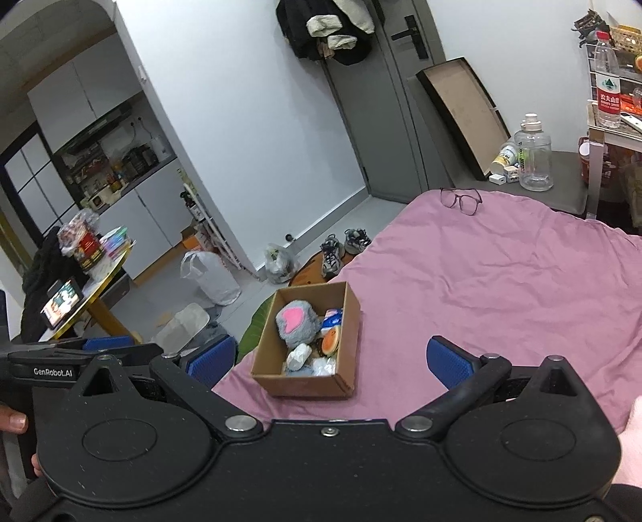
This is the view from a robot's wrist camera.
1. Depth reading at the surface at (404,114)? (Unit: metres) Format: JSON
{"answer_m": 1.36}
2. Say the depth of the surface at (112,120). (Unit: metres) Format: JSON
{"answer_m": 1.85}
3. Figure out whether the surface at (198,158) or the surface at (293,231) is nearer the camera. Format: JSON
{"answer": "surface at (198,158)"}
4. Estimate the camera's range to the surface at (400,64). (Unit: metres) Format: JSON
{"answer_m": 1.16}
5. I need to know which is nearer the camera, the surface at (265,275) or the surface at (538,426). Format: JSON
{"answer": "surface at (538,426)"}
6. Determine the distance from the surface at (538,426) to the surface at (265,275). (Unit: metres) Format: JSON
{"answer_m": 1.67}
